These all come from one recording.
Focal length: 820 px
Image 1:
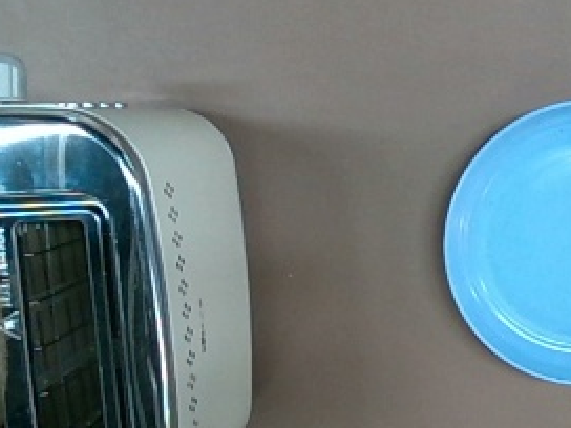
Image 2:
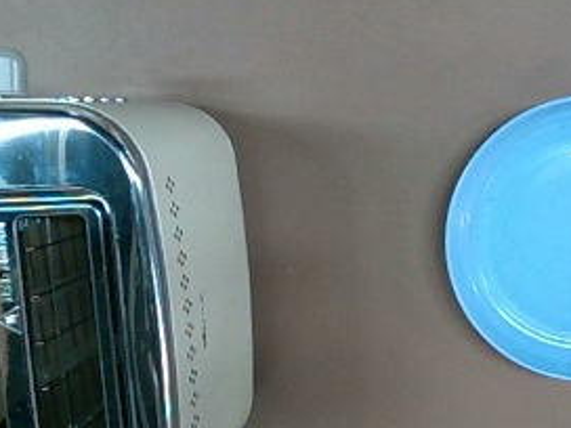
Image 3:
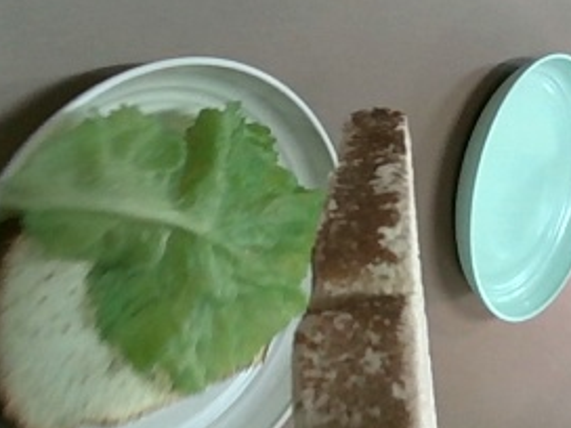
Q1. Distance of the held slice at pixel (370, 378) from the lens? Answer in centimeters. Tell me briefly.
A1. Roughly 12.6 cm from the viewpoint.

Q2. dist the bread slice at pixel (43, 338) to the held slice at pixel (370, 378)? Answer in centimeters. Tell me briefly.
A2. roughly 23.0 cm

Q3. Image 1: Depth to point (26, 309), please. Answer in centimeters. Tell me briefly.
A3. That's 44.1 cm.

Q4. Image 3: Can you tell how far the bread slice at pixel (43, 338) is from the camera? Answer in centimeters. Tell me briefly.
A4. I'd say 33.0 cm.

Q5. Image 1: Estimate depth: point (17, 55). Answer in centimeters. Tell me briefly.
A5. I'd say 61.4 cm.

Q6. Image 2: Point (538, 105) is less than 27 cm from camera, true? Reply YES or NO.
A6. NO

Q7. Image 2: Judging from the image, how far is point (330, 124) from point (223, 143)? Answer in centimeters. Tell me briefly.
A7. About 7.5 cm.

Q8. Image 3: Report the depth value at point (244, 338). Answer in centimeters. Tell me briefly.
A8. Looks like 35.6 cm.

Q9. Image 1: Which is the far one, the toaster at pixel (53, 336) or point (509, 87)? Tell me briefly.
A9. Point (509, 87), I'd say.

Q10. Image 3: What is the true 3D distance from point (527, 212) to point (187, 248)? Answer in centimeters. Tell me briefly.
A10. About 37.7 cm apart.

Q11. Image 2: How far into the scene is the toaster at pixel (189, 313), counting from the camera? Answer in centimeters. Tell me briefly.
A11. 45.9 cm, roughly.

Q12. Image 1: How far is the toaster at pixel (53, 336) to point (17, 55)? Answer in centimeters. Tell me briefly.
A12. That's roughly 24.6 cm.

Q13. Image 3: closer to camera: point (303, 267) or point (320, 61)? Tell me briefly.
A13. Should be point (303, 267).

